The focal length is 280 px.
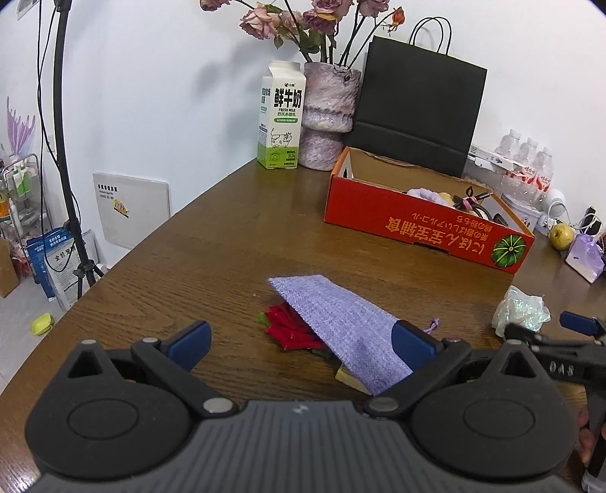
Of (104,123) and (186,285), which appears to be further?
(104,123)

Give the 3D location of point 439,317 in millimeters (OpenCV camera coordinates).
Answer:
(141, 67, 261)

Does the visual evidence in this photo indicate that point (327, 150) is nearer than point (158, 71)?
Yes

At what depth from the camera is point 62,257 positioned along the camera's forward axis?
0.91 metres

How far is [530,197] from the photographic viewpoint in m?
0.55

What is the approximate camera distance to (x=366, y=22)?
49.2 centimetres

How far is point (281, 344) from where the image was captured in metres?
0.21

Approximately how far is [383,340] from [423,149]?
47.2cm

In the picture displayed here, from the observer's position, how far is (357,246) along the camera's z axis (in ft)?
1.17

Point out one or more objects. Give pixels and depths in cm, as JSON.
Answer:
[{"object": "lilac drawstring pouch", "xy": [341, 326], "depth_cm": 19.6}]

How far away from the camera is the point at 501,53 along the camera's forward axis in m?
0.43

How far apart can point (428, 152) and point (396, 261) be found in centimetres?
32.5

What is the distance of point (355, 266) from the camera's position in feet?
1.05

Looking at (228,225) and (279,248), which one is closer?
(279,248)

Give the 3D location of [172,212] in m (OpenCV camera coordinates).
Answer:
(-0.449, -0.138, 0.902)

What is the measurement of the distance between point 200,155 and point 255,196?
0.44 meters

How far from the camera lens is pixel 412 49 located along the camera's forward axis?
431 millimetres

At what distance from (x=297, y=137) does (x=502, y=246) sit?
1.439 feet
